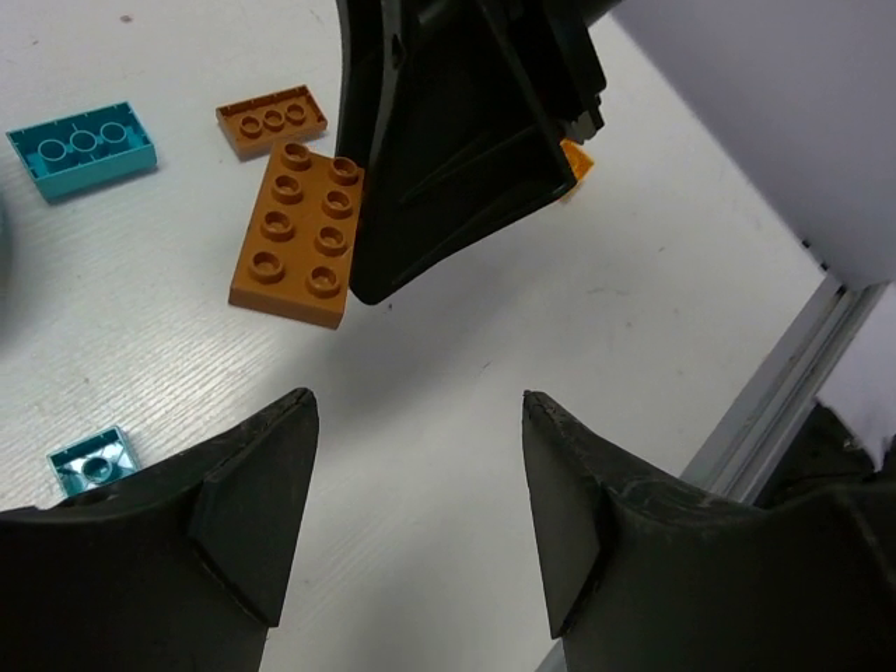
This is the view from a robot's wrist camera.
If you pull the orange lego located at (x=294, y=265) toward the centre of the photo, on which side of it are you, left or right?

right

Where, right or left, would the small teal lego located at (x=79, y=153) be in a top-bottom flipped copy of the picture?

left

If an object sitting exactly at the photo's centre swapped places with the small teal lego located at (x=79, y=153), which way would that object move, right or left?

left

Is a right pan the correct fix for the orange lego located at (x=294, y=265) being off-centre?

no

